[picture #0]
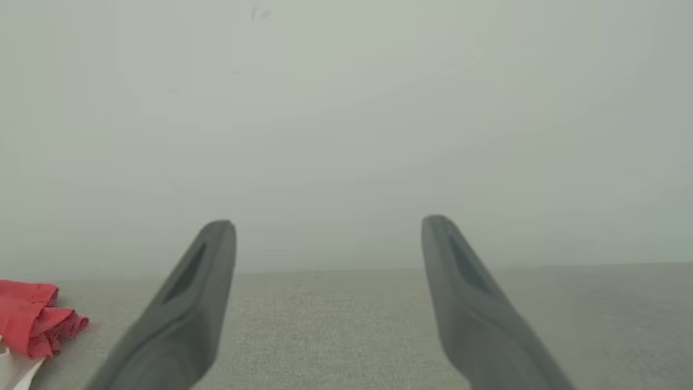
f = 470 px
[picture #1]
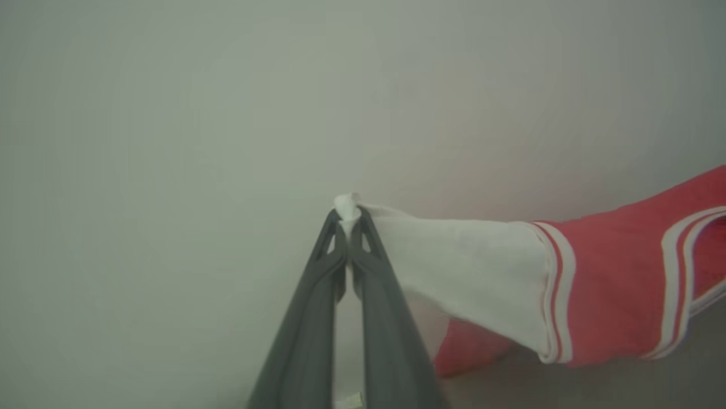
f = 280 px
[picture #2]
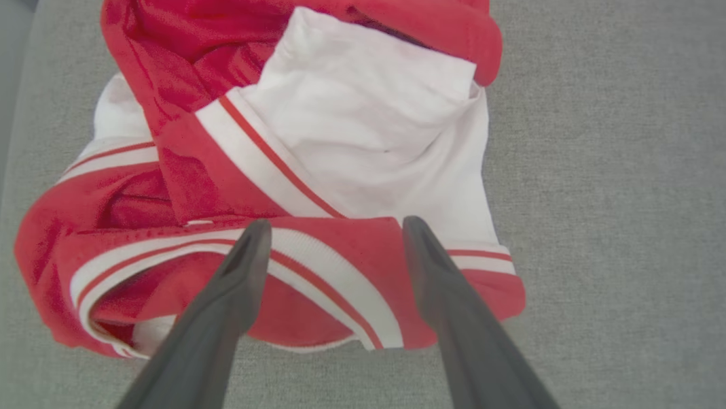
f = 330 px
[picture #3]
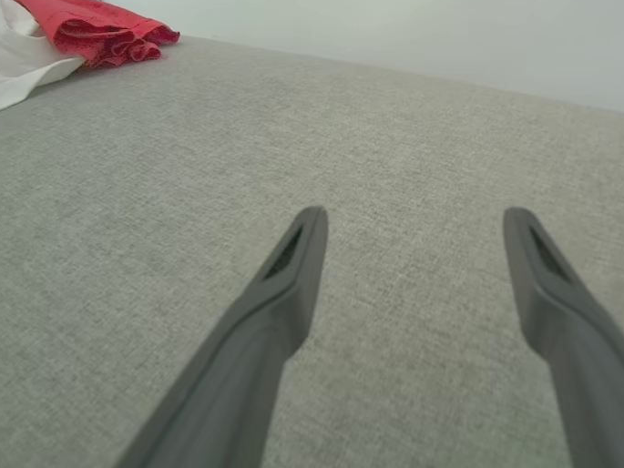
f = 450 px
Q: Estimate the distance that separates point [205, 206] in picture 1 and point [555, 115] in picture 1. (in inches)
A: From point [205, 206] in picture 1 to point [555, 115] in picture 1 it is 15.8 inches.
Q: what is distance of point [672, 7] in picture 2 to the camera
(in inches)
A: Point [672, 7] in picture 2 sits 8.1 inches from the camera.
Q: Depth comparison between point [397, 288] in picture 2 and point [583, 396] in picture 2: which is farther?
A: Measured from the camera, the farther of point [397, 288] in picture 2 and point [583, 396] in picture 2 is point [583, 396] in picture 2.
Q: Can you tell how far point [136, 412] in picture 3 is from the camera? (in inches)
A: The range from the camera to point [136, 412] in picture 3 is 5.7 inches.
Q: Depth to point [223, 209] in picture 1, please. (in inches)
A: Relative to the camera, point [223, 209] in picture 1 sits at a depth of 12.0 inches.
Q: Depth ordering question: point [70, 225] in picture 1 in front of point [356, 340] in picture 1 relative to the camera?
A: yes
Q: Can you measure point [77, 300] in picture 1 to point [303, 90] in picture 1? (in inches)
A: Point [303, 90] in picture 1 lies at a distance from point [77, 300] in picture 1 of about 14.9 inches.
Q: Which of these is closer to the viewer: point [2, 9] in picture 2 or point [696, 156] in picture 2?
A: In the depth comparison of point [2, 9] in picture 2 and point [696, 156] in picture 2, the closer one is point [696, 156] in picture 2.
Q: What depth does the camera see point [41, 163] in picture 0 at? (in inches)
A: The camera sees point [41, 163] in picture 0 at a depth of 22.7 inches.
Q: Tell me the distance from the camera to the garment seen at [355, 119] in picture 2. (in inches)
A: The distance between the lens and the garment seen at [355, 119] in picture 2 is 5.7 inches.
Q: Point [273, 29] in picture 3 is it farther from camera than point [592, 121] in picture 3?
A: yes
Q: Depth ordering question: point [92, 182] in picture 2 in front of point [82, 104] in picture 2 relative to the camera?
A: yes
